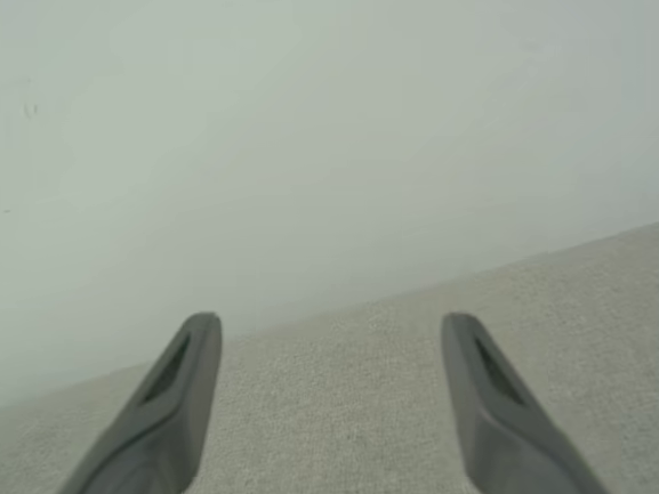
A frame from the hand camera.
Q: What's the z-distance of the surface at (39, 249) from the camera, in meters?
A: 0.703
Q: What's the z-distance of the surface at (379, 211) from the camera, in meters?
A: 0.642
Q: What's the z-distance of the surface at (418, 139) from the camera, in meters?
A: 0.606
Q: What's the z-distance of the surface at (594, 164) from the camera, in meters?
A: 0.599
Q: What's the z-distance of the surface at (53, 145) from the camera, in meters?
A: 0.645
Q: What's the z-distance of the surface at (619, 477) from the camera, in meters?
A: 0.232
